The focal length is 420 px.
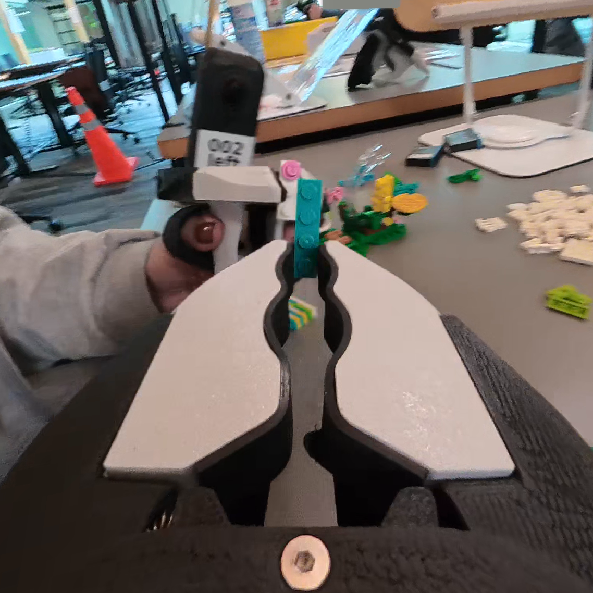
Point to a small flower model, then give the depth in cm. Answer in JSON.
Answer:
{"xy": [378, 220], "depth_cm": 38.4}

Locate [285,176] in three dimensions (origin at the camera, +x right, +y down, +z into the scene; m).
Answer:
(-0.004, -0.049, 0.168)

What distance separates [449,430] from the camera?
0.07m

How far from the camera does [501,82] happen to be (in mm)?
683

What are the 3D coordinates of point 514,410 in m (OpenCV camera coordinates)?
(0.038, 0.020, 0.073)

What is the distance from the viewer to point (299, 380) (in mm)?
270

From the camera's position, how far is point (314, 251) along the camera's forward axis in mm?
137

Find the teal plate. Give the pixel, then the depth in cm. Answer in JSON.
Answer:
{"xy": [307, 226], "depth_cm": 13.5}

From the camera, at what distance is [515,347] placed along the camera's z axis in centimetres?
26.0

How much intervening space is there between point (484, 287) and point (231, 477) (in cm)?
28.8

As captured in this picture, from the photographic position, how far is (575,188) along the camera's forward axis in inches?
15.88

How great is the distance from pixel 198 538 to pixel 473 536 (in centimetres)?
3.4

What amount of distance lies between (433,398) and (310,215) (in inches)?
2.98

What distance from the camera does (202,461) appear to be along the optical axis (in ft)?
0.22

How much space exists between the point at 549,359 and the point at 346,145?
1.652 feet

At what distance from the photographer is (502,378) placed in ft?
0.26
